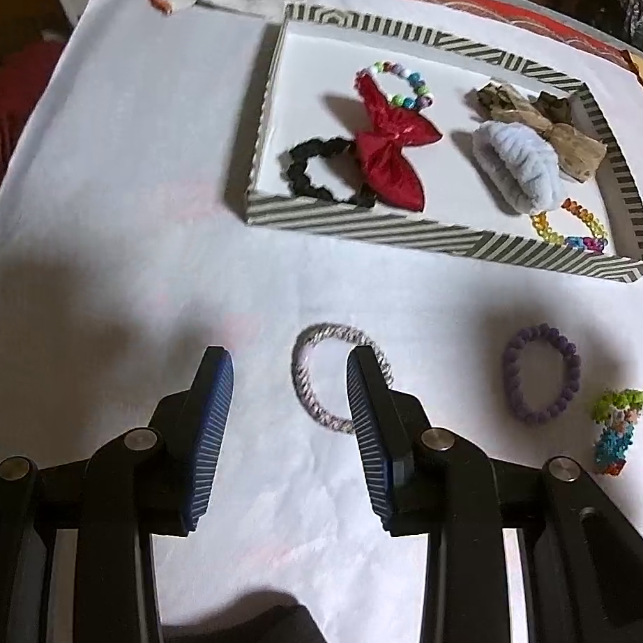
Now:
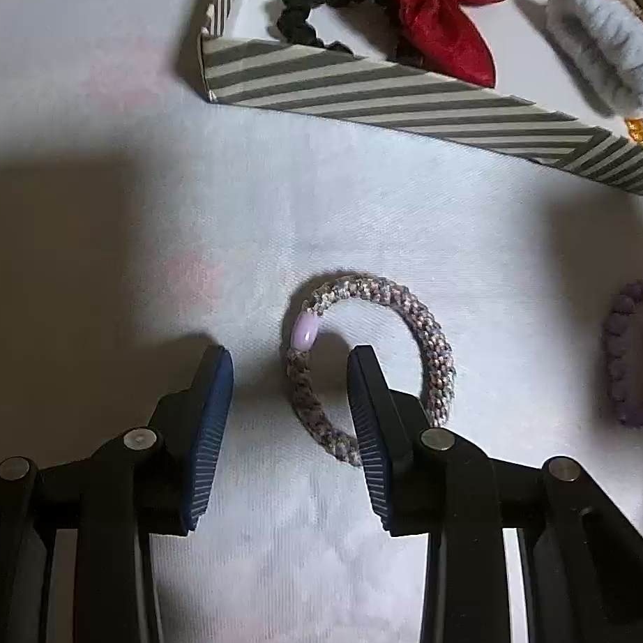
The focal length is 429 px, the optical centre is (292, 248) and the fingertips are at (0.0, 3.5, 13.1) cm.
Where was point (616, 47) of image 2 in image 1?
[517, 166]
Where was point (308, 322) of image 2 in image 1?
[307, 351]
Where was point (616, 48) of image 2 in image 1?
[518, 167]
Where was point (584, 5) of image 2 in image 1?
[496, 137]
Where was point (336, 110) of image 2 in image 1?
[323, 230]
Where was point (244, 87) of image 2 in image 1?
[269, 217]
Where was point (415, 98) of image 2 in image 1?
[369, 224]
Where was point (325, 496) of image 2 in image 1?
[318, 452]
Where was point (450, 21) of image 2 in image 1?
[396, 166]
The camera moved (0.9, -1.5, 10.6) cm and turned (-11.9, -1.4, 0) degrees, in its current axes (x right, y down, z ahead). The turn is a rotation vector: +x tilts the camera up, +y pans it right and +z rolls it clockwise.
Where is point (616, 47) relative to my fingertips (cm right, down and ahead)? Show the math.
Same point in image 1: (517, 166)
Lens distortion: too large to triangulate
Depth by eye: about 15.3 cm
Right of the camera: about 16.4 cm
Down from the camera: about -10.2 cm
Offset = (right, down, depth) - fingertips = (16.4, -10.2, 15.3) - (0.0, 3.5, 13.1) = (16.4, -13.7, 2.2) cm
Between the fingers? no
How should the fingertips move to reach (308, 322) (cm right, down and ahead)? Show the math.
Same point in image 1: (307, 351)
Lens distortion: small
With the camera's turn undone = (307, 351) rotated by (11.9, 1.4, 0) degrees = (317, 260)
Parallax in y = 260 - 322 = -62 px
Pixels from centre = 260 - 248 = 12 px
Depth = (focal length * move down - pixels from centre * move ahead) / parallax = (429 * (-1.5) - 12 * 10.6) / (-62) = (-643.5 - 127.2) / (-62) = -770.7 / (-62) = 12.4 cm
Right of the camera = (x - centre x) * depth / focal length = (308 - 292) * 12.4 / 429 = 0.5 cm
Down from the camera = (y - centre y) * depth / focal length = (322 - 248) * 12.4 / 429 = 2.1 cm
Offset = (right, down, depth) - fingertips = (0.5, 2.1, 12.4) - (0.0, 3.5, 13.1) = (0.5, -1.4, -0.7) cm
Between the fingers? maybe
